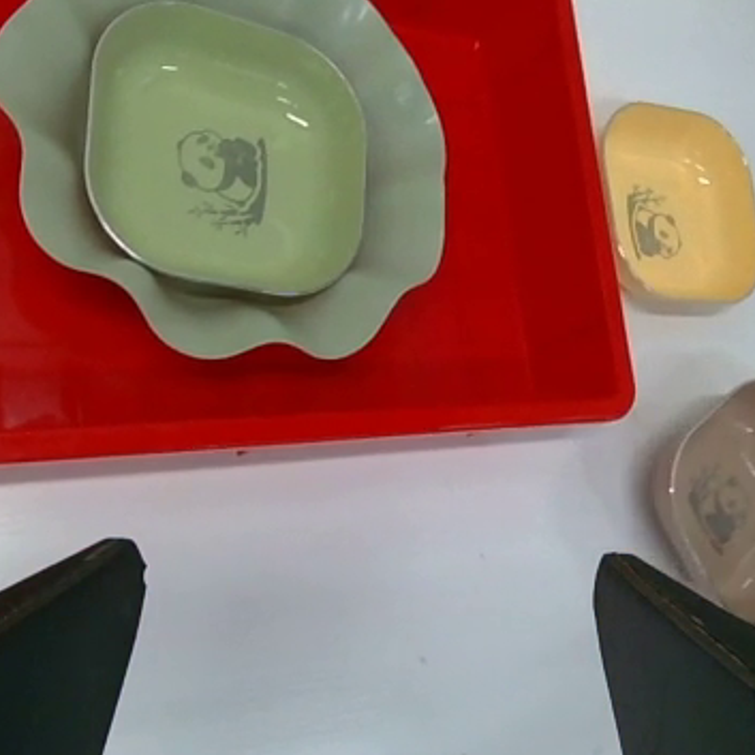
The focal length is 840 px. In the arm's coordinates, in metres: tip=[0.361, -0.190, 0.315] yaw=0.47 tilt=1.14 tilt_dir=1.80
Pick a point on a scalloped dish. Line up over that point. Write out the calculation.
Scalloped dish: at (377, 227)
Where the gripper would land: (99, 608)
Error right in the picture ≈ 0.120 m
Error up in the picture ≈ 0.207 m
Picture right, in the arm's axes = (cos(yaw), sin(yaw)) = (cos(0.47), sin(0.47)) = (0.892, 0.453)
Picture up, in the arm's axes = (-sin(yaw), cos(yaw)) = (-0.453, 0.892)
Move = error right * picture right + error up * picture up = 0.120 * (0.892, 0.453) + 0.207 * (-0.453, 0.892) = (0.013, 0.239) m
Goal = tip + move = (0.361, -0.190) + (0.013, 0.239) = (0.374, 0.049) m
Distance to move = sqrt(0.013^2 + 0.239^2) = 0.239 m
Lined up before the move (within 0.02 m)? 0.239 >= 0.02, so no
